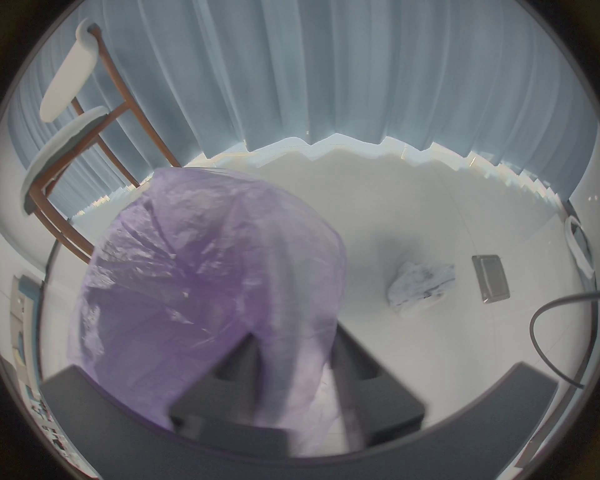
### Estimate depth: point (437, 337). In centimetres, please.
Maybe 21cm.

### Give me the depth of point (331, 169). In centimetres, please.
The depth is 48cm.

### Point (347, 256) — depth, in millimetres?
Estimated at 327mm.

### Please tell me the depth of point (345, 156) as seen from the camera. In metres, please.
Depth: 0.51m.

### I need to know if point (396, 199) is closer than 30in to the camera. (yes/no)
yes

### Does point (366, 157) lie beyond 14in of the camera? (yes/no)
yes

